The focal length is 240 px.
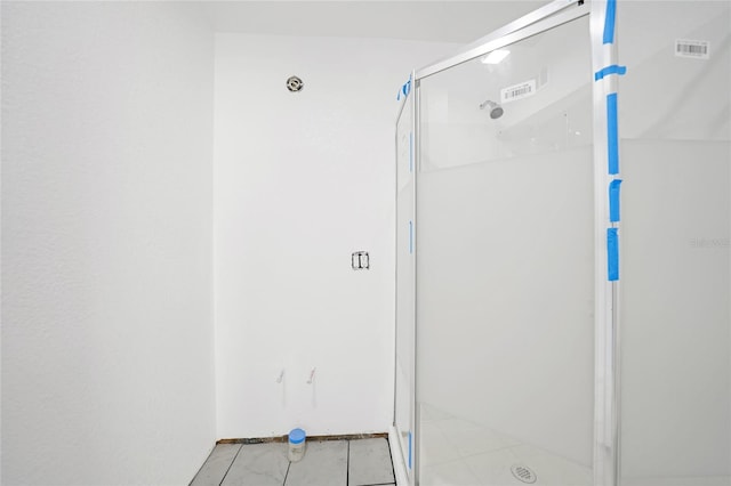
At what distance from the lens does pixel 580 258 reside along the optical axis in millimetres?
665

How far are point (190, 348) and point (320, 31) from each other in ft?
6.03

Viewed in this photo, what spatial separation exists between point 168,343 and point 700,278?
1781mm

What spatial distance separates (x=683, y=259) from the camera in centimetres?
62

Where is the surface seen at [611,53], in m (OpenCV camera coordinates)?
(0.60, -0.47, 0.60)

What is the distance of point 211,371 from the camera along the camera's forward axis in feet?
4.48

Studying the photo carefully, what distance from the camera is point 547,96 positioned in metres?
0.72

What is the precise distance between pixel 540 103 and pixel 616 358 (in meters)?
0.72

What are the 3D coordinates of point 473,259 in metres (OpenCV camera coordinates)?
(0.36, 0.06, 0.83)

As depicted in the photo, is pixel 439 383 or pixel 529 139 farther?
pixel 439 383

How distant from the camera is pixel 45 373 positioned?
0.63 meters

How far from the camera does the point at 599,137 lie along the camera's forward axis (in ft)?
2.05

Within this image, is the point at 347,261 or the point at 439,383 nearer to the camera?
the point at 439,383

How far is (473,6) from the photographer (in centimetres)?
126

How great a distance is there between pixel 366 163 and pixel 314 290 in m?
0.81

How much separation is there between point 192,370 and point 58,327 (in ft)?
2.16

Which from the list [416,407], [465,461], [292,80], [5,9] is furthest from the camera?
[292,80]

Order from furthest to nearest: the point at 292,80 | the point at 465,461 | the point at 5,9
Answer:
the point at 292,80 > the point at 465,461 > the point at 5,9

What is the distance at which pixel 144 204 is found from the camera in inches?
36.9

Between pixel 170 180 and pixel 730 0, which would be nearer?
pixel 730 0

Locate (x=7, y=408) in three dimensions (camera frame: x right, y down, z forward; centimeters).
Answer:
(-83, 39, 57)

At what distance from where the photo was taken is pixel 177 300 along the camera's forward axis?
3.63ft

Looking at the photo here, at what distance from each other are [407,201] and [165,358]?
1247 millimetres
